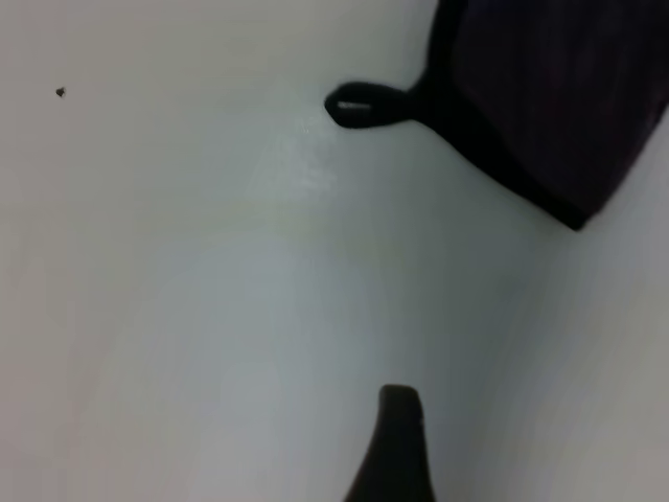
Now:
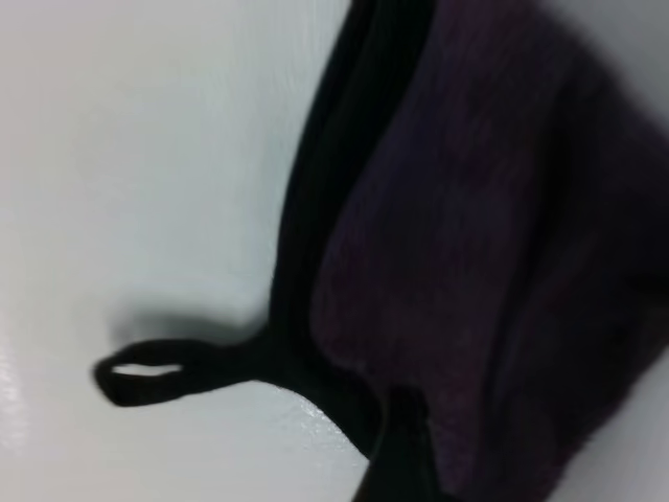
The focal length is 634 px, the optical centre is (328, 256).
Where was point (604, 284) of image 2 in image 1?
[640, 94]
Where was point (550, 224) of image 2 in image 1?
[615, 46]
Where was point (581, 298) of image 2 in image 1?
[625, 101]
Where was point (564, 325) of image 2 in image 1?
[612, 120]
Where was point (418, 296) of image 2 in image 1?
[529, 78]
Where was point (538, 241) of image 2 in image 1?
[607, 56]
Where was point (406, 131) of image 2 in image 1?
out of view
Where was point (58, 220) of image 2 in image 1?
out of view
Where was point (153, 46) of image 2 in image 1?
out of view
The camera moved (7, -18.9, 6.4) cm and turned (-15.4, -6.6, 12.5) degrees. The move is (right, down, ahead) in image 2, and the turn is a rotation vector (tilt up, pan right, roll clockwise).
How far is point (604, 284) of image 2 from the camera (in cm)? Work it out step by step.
Match in image 1: (640, 94)
Lens distortion: small
With the camera's turn undone = (640, 94) rotated by (15.4, 6.6, -12.5) degrees = (715, -216)
Shift in y = -216 - 284 = -500 px
Pixels from centre = -216 - 256 = -472 px
Depth = (focal length * move down - pixels from centre * move ahead) / shift = (634 * (-18.9) - (-472) * 6.4) / (-500) = (-11982.6 - (-3020.8)) / (-500) = -8961.8 / (-500) = 17.9 cm
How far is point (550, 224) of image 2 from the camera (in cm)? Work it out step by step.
Match in image 1: (615, 46)
Lens distortion: small
With the camera's turn undone = (615, 46) rotated by (15.4, 6.6, -12.5) degrees = (678, -273)
Shift in y = -273 - 224 = -497 px
Pixels from centre = -273 - 256 = -529 px
Depth = (focal length * move down - pixels from centre * move ahead) / shift = (634 * (-18.9) - (-529) * 6.4) / (-497) = (-11982.6 - (-3385.6)) / (-497) = -8597 / (-497) = 17.3 cm
